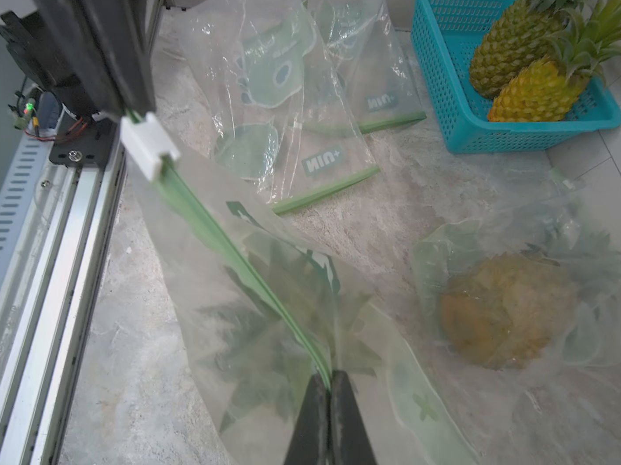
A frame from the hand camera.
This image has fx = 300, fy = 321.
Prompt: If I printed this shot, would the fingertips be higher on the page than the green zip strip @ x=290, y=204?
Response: no

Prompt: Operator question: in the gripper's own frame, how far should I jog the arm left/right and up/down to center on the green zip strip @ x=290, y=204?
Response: left: 6 centimetres / down: 9 centimetres

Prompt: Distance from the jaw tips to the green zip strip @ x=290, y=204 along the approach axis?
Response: about 34 centimetres

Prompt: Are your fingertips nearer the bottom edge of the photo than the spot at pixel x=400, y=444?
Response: no

